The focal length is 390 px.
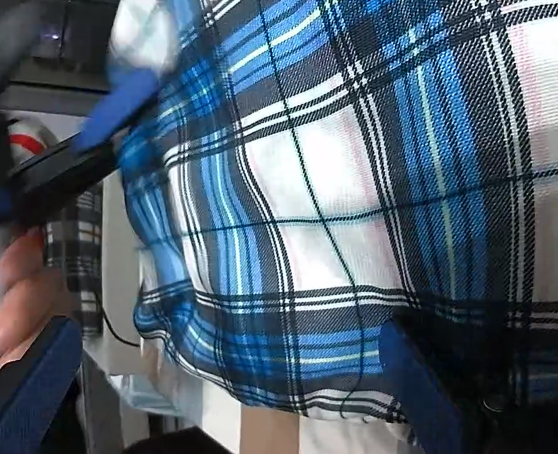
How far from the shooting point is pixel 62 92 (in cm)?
216.1

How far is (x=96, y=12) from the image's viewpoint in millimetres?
1535

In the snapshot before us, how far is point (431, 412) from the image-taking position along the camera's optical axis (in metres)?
0.08

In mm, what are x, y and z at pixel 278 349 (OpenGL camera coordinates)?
(0, -47, -146)

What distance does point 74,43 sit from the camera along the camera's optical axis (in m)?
1.74

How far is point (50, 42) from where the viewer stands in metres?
1.67

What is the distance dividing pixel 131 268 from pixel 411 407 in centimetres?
48.2

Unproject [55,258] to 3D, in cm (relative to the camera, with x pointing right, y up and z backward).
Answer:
(-29.9, -4.6, -46.2)

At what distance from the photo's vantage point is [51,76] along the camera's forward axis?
1990 millimetres

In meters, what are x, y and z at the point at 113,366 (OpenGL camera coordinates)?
(-0.215, -0.189, -0.463)

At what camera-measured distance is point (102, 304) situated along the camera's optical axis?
1.595ft

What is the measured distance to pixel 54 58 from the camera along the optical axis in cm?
182.5

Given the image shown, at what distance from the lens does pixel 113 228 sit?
19.87 inches
